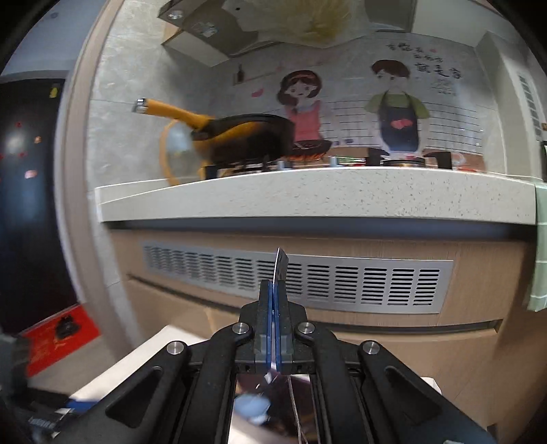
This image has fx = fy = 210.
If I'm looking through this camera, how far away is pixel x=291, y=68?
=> ~70.3 cm.
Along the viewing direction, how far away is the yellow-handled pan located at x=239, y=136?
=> ~45.6 cm.
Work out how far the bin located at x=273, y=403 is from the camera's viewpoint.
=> ~17.0 cm.
